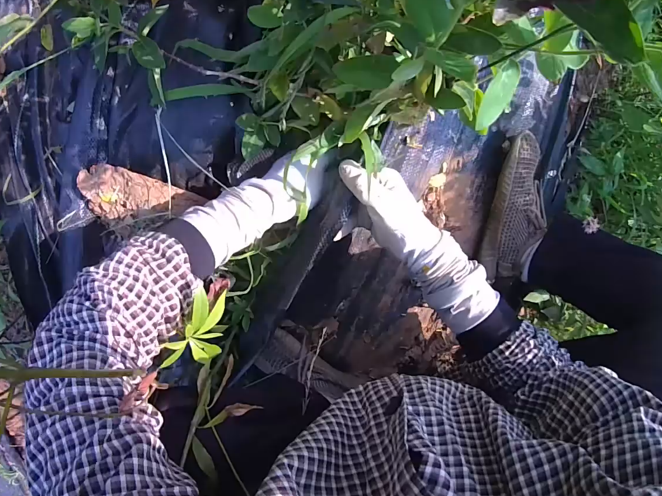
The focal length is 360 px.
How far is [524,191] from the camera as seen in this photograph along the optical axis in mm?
479

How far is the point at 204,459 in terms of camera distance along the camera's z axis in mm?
220

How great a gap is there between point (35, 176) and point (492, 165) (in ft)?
2.32

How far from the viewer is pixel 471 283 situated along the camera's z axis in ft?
1.10

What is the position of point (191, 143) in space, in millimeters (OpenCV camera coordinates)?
(-159, -121, 381)

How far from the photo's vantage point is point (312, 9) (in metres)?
0.21

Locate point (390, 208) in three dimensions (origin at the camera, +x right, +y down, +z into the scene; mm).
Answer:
(58, -38, 346)

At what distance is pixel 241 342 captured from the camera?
1.704 ft

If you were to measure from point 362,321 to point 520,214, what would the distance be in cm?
28.9

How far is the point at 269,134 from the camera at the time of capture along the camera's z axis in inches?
14.36

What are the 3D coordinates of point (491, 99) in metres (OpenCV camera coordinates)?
(0.090, -0.081, 0.172)

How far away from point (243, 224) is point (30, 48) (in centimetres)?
51.0

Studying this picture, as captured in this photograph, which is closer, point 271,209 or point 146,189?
point 271,209

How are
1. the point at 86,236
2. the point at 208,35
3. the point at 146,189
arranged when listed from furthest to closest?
the point at 86,236 > the point at 146,189 > the point at 208,35

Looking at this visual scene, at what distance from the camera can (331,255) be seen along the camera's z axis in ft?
1.63

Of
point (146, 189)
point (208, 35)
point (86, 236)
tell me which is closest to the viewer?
point (208, 35)

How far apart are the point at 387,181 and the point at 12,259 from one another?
0.54 m

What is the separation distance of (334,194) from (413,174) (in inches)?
5.87

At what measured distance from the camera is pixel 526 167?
0.46 metres

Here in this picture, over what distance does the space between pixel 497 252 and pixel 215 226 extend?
43.1cm

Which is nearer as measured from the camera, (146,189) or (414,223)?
(414,223)

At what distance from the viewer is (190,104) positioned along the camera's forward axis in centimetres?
35.4
